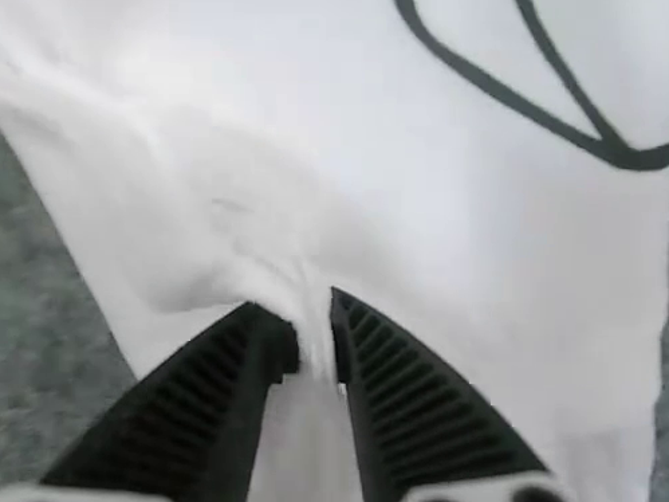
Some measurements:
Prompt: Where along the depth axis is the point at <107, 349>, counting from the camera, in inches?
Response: 6.2 inches

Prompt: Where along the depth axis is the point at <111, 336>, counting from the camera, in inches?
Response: 6.2 inches

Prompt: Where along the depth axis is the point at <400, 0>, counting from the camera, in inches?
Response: 4.5 inches

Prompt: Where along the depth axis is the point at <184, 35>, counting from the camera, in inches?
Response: 4.6 inches

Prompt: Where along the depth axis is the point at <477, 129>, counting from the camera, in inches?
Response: 5.0 inches

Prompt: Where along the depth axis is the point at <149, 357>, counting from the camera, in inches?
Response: 6.0 inches

